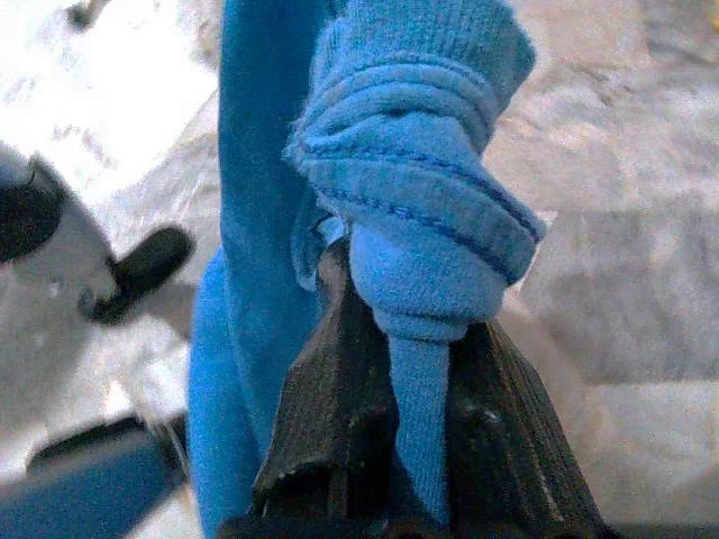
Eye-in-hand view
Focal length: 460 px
nearest pick (point column 58, row 217, point column 703, row 430) ... Point column 58, row 217.
deeper object, point column 60, row 281 vs point column 529, row 167 ... Point column 529, row 167.
point column 566, row 249 camera distance ... 76.7 cm.
point column 175, row 182 z distance from camera ... 73.8 cm.
sensor-to-point column 526, row 177 distance ... 78.6 cm.
